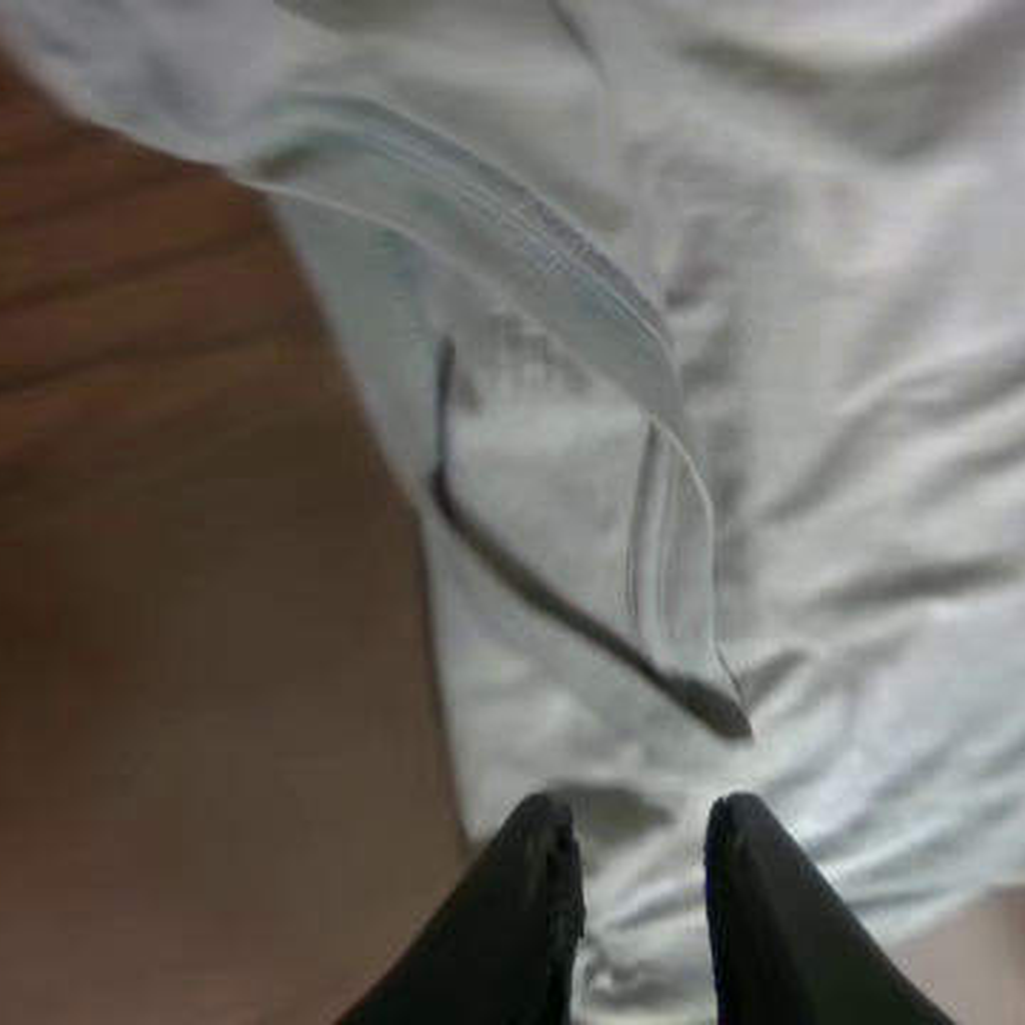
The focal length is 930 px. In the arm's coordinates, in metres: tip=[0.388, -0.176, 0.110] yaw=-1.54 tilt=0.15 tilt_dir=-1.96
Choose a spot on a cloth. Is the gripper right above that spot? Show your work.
Cloth: at (989, 314)
Where the gripper would land: (564, 397)
Error right in the picture ≈ 0.092 m
Error up in the picture ≈ 0.016 m
Picture right, in the arm's axes = (cos(yaw), sin(yaw)) = (cos(-1.54), sin(-1.54)) = (0.031, -1.000)
Picture up, in the arm's axes = (-sin(yaw), cos(yaw)) = (1.000, 0.031)
Move = error right × picture right + error up × picture up = 0.092 × (0.031, -1.000) + 0.016 × (1.000, 0.031) = (0.019, -0.092) m
Target = tip + move = (0.388, -0.176) + (0.019, -0.092) = (0.407, -0.268) m
Length of the move = √(0.019² + (-0.092)²) = 0.094 m
Lined up (within 0.02 m)? 0.094 ≥ 0.02, so no
